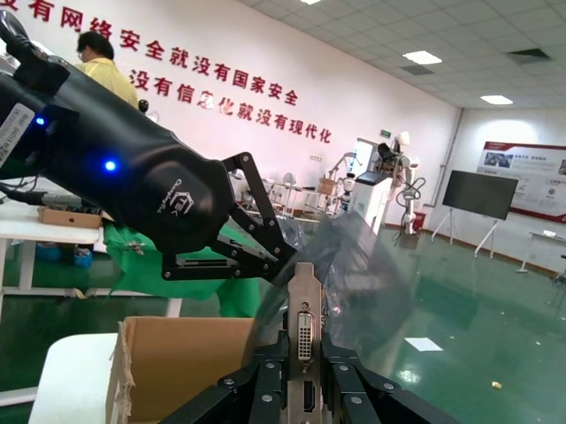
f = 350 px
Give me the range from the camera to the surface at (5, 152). The distance between the camera and the surface at (5, 152) comes out to 0.15 meters.
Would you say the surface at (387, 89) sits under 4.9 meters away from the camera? No.
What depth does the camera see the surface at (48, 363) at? In this image, the depth of the surface at (48, 363) is roughly 0.57 meters.
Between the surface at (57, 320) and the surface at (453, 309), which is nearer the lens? Measured from the camera, the closer of the surface at (453, 309) and the surface at (57, 320) is the surface at (57, 320).
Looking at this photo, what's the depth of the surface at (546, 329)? The surface at (546, 329) sits 3.57 meters from the camera.
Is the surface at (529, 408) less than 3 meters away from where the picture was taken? Yes.
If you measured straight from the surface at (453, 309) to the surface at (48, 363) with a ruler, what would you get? The surface at (453, 309) and the surface at (48, 363) are 3.73 meters apart.
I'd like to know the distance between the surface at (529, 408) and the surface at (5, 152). Straight-line distance, the surface at (529, 408) to the surface at (5, 152): 2.78 meters.
